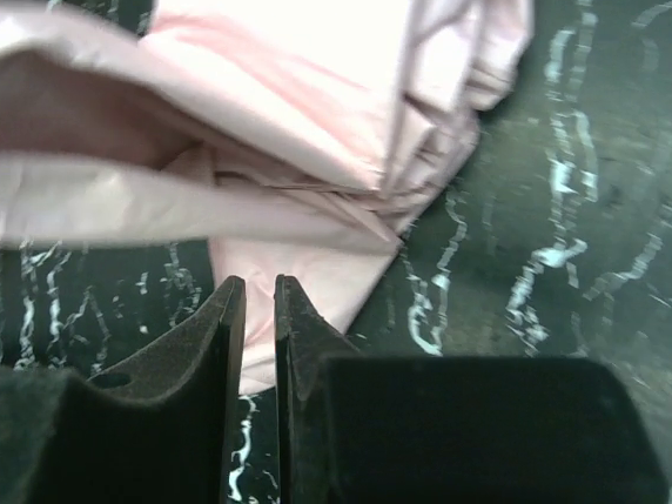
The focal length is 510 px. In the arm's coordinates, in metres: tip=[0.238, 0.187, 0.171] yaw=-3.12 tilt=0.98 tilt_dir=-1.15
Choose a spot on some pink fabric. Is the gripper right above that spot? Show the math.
Pink fabric: pixel (315, 46)
Going straight down, the gripper lands at: (406, 258)
Gap right in the picture ≈ -0.006 m
Gap up in the picture ≈ 0.088 m
Picture right, in the arm's axes = (cos(yaw), sin(yaw)) = (cos(-3.12), sin(-3.12)) = (-1.000, -0.022)
Picture up, in the arm's axes = (-sin(yaw), cos(yaw)) = (0.022, -1.000)
Move = gap right * picture right + gap up * picture up = -0.006 * (-1.000, -0.022) + 0.088 * (0.022, -1.000) = (0.008, -0.088) m
New position = tip + move = (0.238, 0.187) + (0.008, -0.088) = (0.246, 0.099) m
Length of the move = sqrt(0.008^2 + (-0.088)^2) = 0.088 m
Lined up (within 0.02 m)? 0.088 >= 0.02, so no
